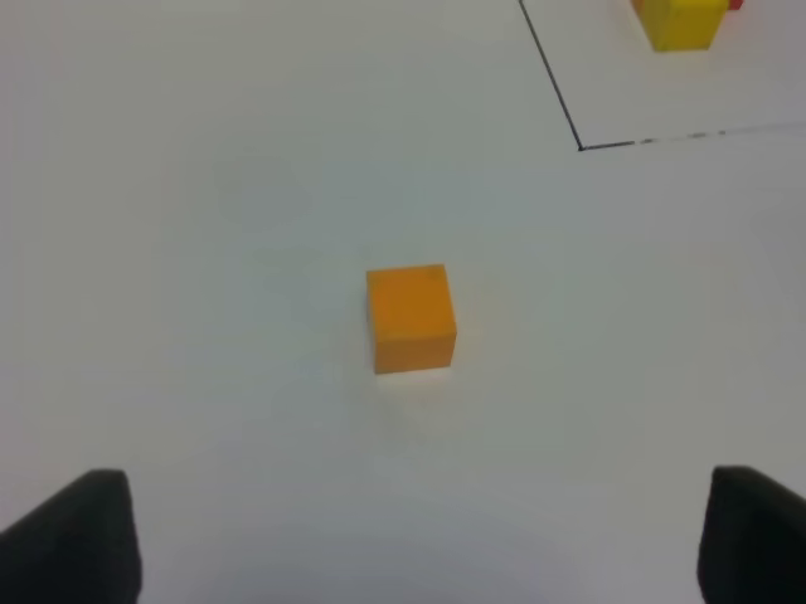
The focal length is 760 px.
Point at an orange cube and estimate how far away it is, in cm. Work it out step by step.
Pixel: (412, 318)
Endpoints: (407, 267), (417, 370)
Apparent span = √((417 − 407)² + (370 − 267)²) = 103 px
Physical span ≈ 5.3 cm
Depth = focal length × physical span / apparent span = 760 × 5.3 / 103 = 39.1 cm
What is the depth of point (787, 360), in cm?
39.8
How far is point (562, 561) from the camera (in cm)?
34.7
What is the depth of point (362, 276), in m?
0.420
